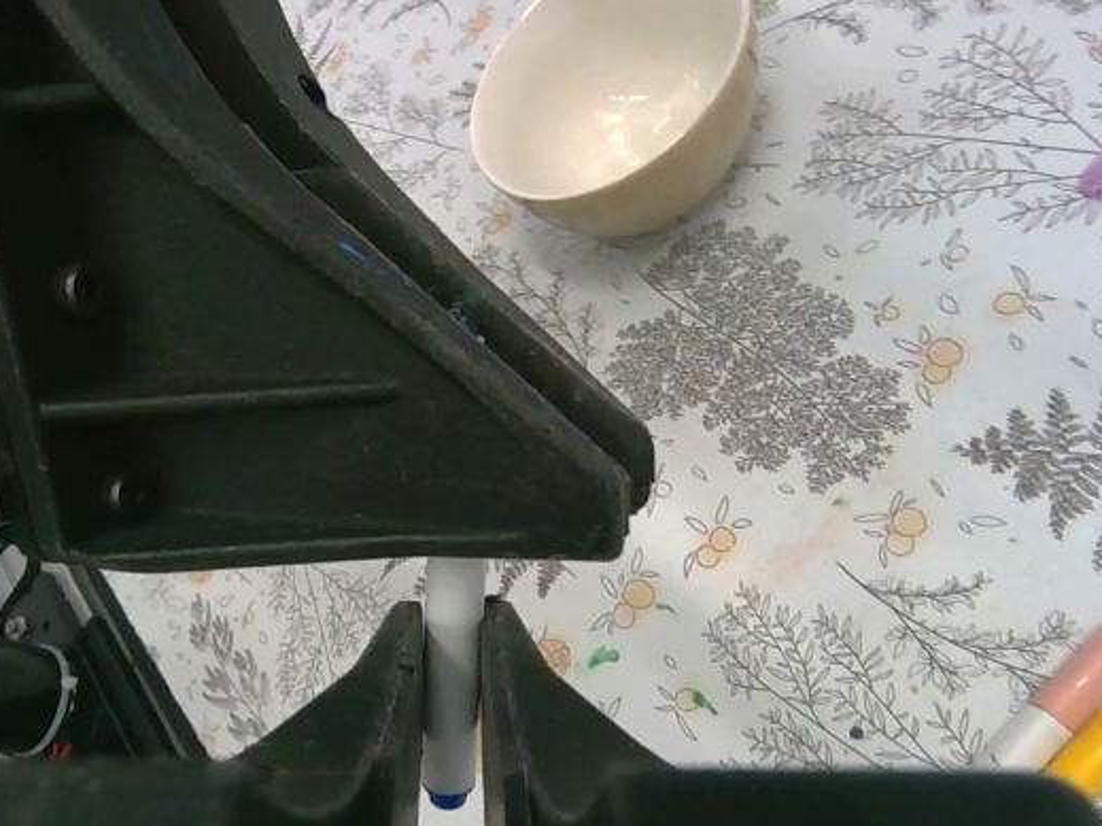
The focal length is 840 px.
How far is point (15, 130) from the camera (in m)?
0.101
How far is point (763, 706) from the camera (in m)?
0.277
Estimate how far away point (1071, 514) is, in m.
0.244
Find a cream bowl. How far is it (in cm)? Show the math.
Location: (616, 105)
Edge pixels: (472, 116), (752, 116)
Span in pixels = 752 - 472 = 280 px
Actual span ~ 11.4 cm
Distance = focal length * actual span / span in pixels = 840 * 11.4 / 280 = 34.2 cm
